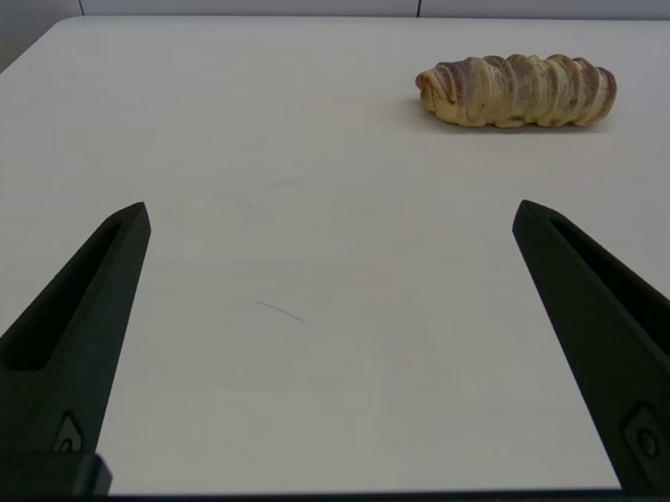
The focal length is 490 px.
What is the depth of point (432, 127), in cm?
39.1
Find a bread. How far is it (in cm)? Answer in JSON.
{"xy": [551, 92], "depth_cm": 36.7}
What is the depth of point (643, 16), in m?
0.595
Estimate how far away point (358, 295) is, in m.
0.259
